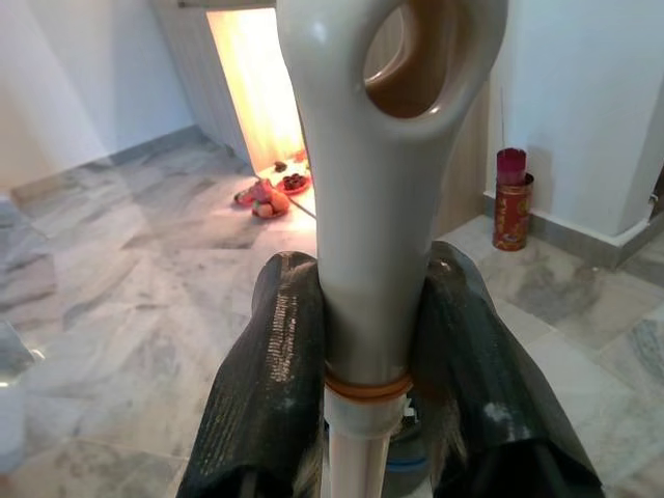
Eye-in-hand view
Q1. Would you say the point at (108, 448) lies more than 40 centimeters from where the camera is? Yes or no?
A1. yes

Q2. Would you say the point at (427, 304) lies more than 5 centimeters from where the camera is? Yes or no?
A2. yes

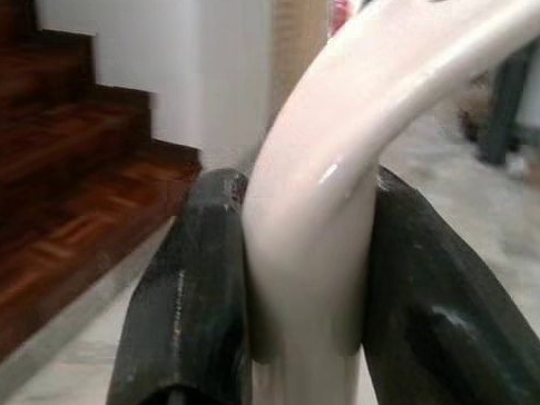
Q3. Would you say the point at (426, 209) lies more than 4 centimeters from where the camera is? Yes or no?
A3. yes

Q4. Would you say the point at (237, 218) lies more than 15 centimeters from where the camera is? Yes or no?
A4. no

